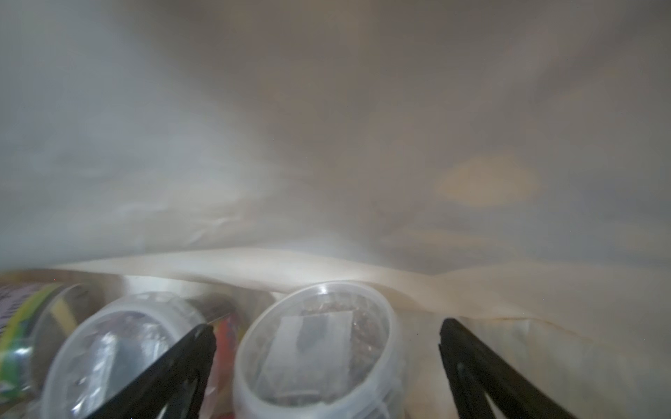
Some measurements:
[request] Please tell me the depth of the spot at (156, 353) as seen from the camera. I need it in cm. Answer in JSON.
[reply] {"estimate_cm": 16.2}
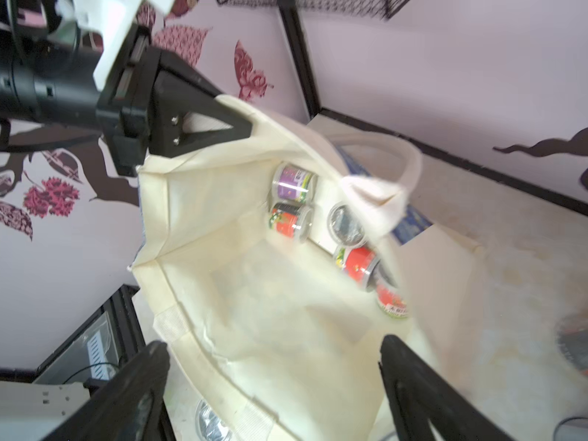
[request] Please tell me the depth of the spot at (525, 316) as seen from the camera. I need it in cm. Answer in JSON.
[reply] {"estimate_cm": 38.0}
